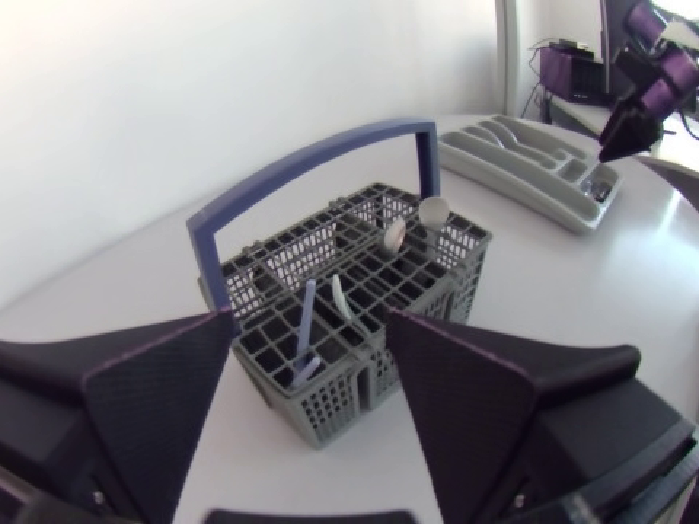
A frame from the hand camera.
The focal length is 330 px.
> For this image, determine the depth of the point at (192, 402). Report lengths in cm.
Approx. 7.3 cm
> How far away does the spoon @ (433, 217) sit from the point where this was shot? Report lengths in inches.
Approx. 11.2 in
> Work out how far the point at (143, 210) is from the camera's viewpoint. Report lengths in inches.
Approx. 22.2 in
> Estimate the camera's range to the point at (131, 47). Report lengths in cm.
Approx. 39.7 cm
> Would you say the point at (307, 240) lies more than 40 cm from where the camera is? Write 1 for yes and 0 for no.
0
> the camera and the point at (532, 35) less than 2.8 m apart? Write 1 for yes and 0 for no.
1
